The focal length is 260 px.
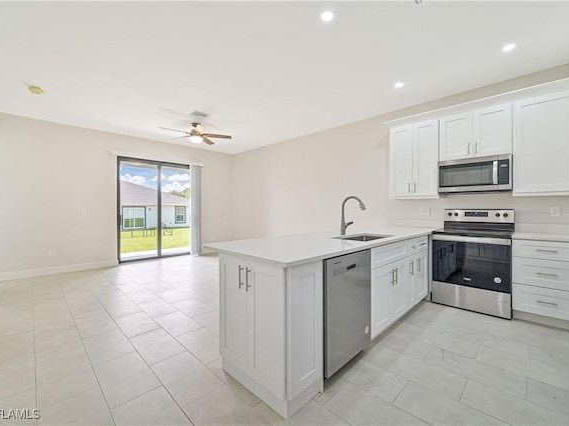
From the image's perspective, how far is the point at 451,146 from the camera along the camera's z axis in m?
3.26

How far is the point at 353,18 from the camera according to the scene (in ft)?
7.09

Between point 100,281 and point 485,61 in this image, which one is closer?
point 485,61

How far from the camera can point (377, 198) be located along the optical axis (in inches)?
170

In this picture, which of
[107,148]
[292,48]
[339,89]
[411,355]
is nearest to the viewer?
[411,355]

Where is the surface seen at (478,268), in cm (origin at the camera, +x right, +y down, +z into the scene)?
(217, 62, 288)

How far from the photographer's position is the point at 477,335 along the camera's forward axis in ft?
7.88

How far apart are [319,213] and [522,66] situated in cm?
352

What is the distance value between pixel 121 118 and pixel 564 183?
6118 mm

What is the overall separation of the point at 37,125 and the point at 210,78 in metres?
3.77

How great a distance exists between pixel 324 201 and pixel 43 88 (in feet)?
14.7

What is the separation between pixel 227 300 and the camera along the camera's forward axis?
1.85 metres

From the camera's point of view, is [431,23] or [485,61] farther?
[485,61]

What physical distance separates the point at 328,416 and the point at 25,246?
5651 mm

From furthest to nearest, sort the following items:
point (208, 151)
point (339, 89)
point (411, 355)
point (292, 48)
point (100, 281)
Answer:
1. point (208, 151)
2. point (100, 281)
3. point (339, 89)
4. point (292, 48)
5. point (411, 355)

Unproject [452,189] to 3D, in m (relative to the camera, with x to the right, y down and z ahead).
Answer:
(2.12, -0.30, 3.25)

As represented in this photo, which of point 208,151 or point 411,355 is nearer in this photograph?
point 411,355

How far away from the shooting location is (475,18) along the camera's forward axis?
214 cm

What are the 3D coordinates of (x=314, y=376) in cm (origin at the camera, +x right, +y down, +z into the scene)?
(19, 102, 163)

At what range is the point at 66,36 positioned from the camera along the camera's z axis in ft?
7.96

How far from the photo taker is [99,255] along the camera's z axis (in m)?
5.38

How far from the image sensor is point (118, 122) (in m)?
4.82

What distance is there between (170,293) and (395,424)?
10.6 feet
